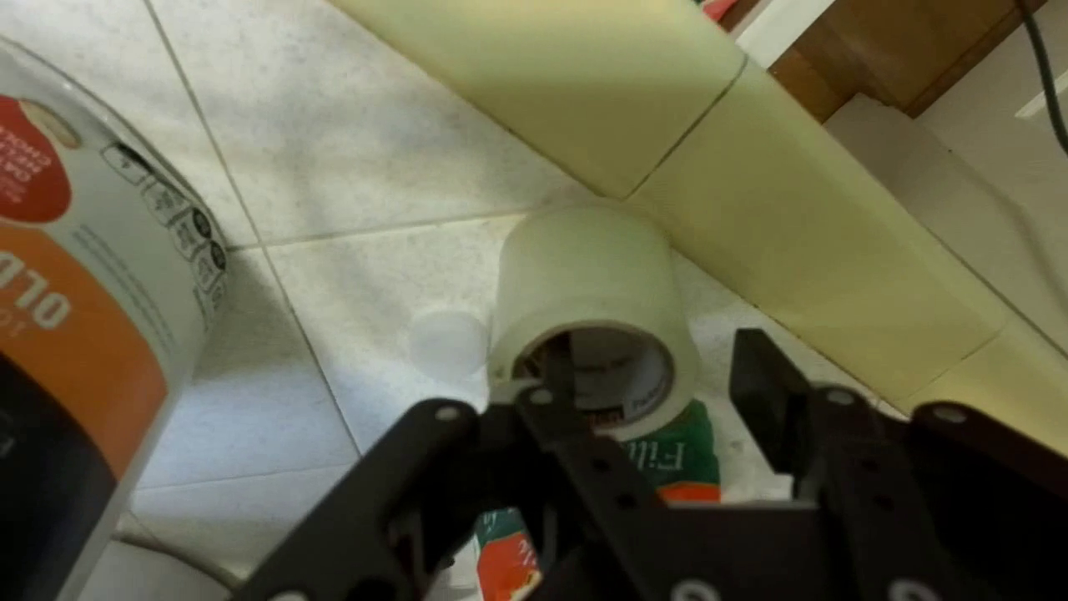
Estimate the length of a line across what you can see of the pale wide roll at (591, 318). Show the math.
Physical span ~ 5.0 cm
Edges: (496, 306), (688, 331)
Apparent span = sqrt((688 - 496)**2 + (331 - 306)**2) = 194 px
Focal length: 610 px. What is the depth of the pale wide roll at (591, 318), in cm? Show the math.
Distance from the camera = focal length * physical span / apparent span = 610 * 5.0 / 194 = 15.7 cm
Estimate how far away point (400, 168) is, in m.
0.177
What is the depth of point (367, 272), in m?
0.199
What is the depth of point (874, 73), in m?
1.070
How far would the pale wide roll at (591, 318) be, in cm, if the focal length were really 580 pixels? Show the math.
Distance from the camera = focal length * physical span / apparent span = 580 * 5.0 / 194 = 14.9 cm
